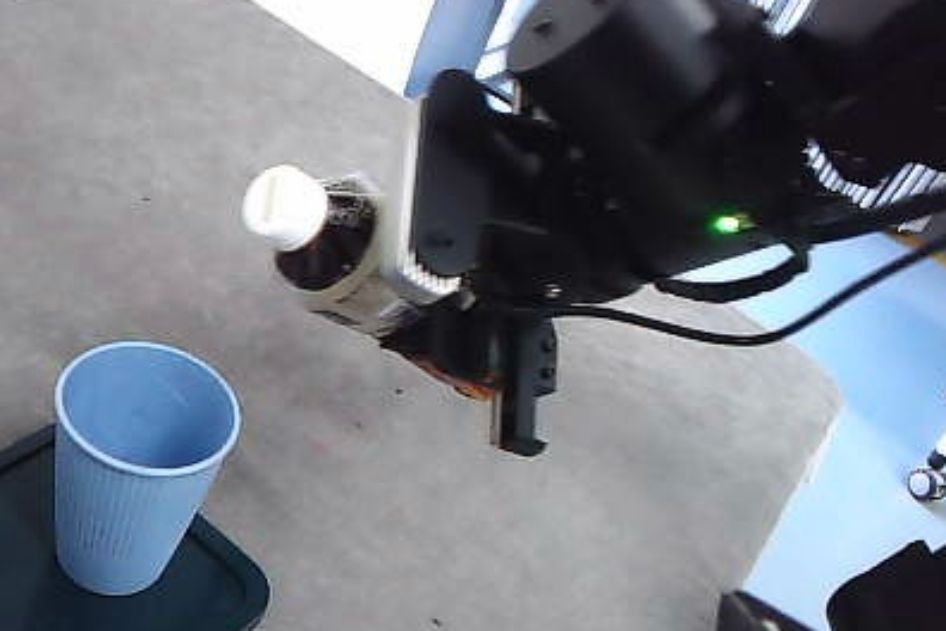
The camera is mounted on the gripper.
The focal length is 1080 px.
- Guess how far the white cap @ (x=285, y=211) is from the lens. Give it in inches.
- 14.7 inches
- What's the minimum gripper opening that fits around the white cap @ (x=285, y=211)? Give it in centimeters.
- 2.9 centimeters
